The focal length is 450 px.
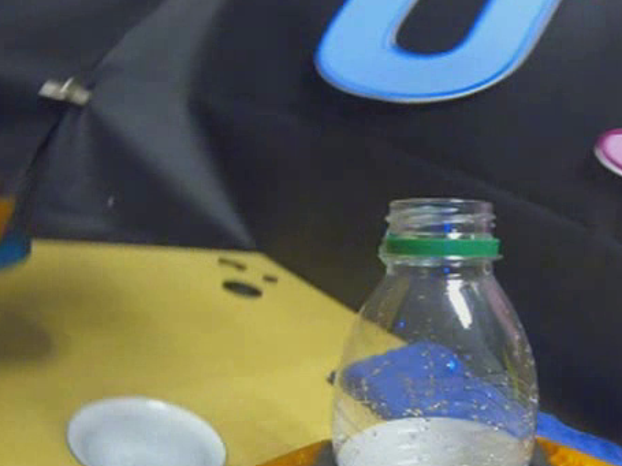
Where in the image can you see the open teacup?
(146, 444)

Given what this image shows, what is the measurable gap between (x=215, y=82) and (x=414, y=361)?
28.44 inches

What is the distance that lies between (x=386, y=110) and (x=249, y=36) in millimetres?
285

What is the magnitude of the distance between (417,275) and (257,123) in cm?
65.1

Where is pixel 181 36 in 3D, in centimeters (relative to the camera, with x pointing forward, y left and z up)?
(71.8, 25.1, 40.6)

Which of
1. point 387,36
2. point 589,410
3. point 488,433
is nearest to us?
point 488,433

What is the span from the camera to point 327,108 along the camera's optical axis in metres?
0.694

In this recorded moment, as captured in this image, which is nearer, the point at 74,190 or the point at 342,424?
the point at 342,424

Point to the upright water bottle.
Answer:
(434,388)

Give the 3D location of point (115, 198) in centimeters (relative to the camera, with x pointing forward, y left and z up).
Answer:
(78.9, 36.8, 8.8)

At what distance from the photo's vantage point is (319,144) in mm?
705

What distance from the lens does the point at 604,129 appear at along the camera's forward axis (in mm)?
450

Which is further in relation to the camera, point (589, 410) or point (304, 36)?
point (304, 36)

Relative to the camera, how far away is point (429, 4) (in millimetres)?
613

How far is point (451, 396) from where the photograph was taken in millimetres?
101

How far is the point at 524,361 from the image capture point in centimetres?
10.8

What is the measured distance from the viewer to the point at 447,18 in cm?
60.1

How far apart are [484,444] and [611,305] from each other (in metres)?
0.444

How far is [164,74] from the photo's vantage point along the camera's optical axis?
2.404 feet
